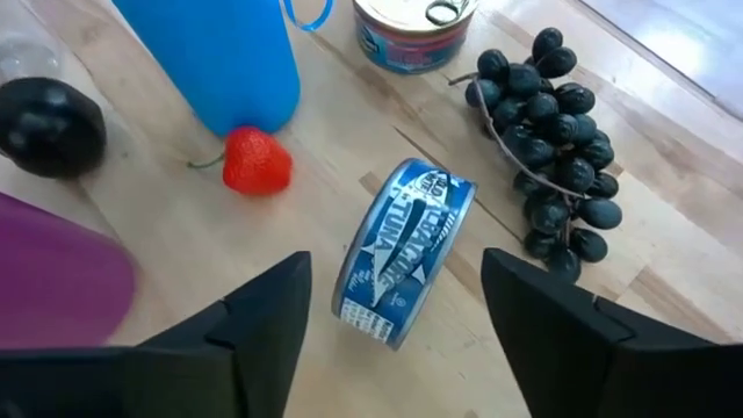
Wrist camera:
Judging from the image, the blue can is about 0.075 m long.
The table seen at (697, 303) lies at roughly 0.211 m from the camera.
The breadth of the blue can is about 0.033 m.
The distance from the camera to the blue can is 0.139 m.
